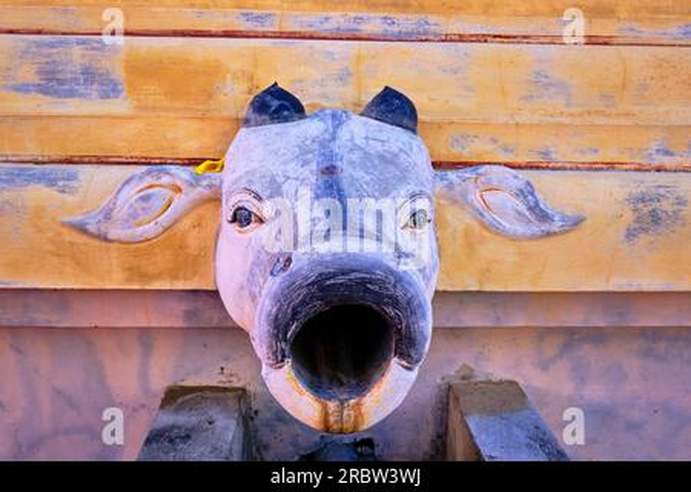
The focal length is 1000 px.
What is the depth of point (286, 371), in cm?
134.1
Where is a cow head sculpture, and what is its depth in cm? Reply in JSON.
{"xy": [329, 246], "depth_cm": 134.6}
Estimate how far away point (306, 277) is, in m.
1.31
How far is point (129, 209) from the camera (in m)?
1.63
